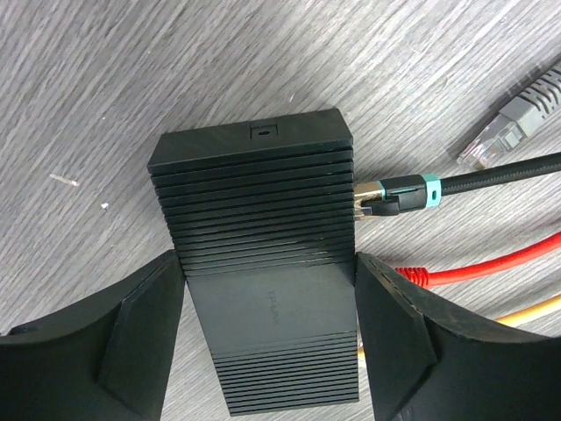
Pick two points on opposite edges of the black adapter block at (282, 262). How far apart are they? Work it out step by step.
Physical span ≈ 6.4 cm
Endpoints: (186, 276), (354, 253)
Apparent span = √((354 − 186)² + (276 − 253)²) = 170 px
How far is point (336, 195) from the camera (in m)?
0.127
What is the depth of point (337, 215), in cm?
13.2
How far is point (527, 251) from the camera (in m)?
0.163
